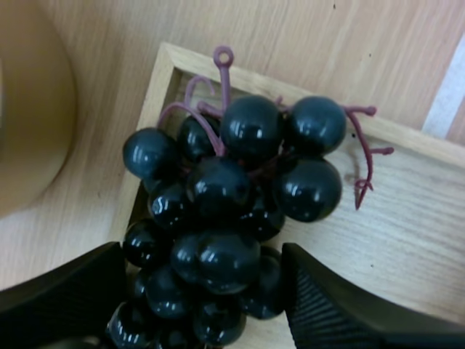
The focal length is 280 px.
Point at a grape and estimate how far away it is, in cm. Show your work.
Location: (232, 203)
Edge pixels: (197, 165), (238, 210)
Span in pixels = sqrt((238 - 197)**2 + (210 - 165)**2) = 61 px
Real span ~ 1.9 cm
Distance from the camera = focal length * real span / span in pixels = 280 * 1.9 / 61 = 8.7 cm
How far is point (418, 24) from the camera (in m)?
0.126
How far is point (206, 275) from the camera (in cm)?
8.1
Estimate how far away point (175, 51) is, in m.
0.113
